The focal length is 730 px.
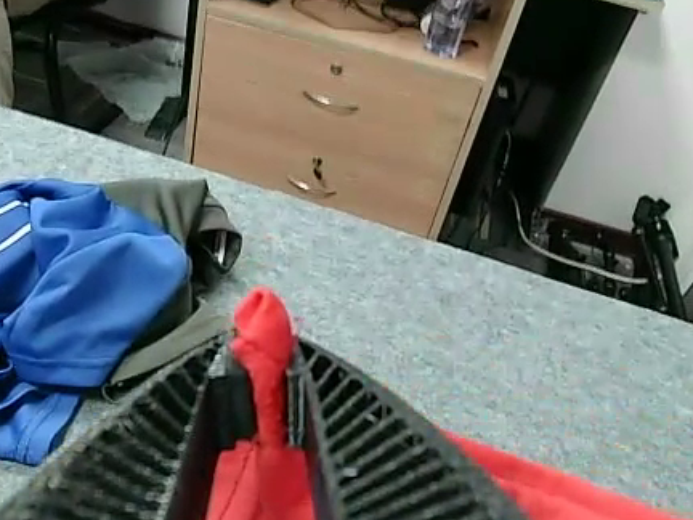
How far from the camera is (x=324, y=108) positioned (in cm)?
125.2

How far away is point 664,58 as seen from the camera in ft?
4.816

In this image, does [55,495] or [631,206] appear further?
[631,206]

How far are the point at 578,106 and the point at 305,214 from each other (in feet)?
3.520

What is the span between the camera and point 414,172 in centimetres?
129.2

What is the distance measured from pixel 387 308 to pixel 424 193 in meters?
0.775

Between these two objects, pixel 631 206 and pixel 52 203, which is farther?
pixel 631 206

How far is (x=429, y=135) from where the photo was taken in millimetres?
1244

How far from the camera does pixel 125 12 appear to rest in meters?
2.037

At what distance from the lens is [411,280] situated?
1.948 ft

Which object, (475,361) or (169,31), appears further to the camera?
(169,31)

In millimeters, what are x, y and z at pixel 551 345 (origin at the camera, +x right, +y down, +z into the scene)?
(150, 63, 556)

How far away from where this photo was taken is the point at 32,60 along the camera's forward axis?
1.919m

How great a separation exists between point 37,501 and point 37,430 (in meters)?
0.389

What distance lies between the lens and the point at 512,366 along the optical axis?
535mm

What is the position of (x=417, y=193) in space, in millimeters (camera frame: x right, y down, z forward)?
(128, -120, 1317)
